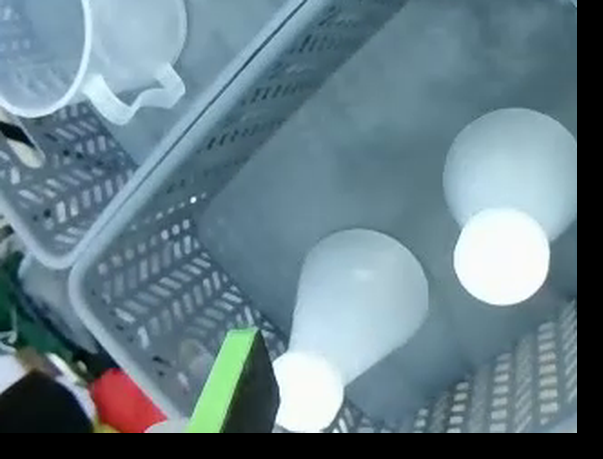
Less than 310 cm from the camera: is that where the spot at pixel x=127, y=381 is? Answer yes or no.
yes
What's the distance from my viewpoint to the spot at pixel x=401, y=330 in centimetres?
37.9
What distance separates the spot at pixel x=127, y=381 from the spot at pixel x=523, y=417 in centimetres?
134.6
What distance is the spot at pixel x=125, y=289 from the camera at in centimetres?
39.2
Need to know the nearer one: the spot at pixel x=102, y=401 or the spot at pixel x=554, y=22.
spot at pixel x=554, y=22
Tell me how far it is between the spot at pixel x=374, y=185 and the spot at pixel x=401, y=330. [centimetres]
9.2
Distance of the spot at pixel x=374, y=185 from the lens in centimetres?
40.7
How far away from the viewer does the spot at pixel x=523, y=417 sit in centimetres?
31.0
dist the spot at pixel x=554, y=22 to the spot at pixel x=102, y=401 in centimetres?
146.5
